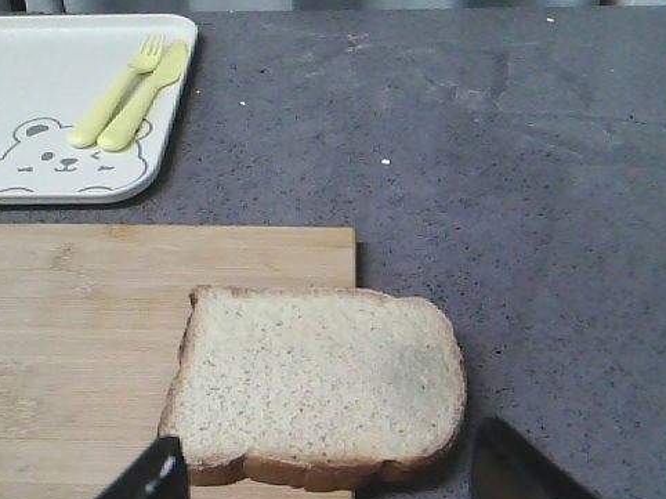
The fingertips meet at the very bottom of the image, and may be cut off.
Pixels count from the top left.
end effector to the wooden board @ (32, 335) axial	233 millimetres
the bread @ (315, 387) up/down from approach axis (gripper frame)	down: 81 millimetres
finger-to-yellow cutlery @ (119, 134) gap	438 millimetres
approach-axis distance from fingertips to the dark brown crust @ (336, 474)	146 millimetres
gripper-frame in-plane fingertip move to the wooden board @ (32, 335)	left: 158 millimetres; down: 78 millimetres
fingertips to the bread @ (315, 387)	199 millimetres
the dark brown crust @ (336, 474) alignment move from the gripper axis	right: 2 millimetres; down: 103 millimetres
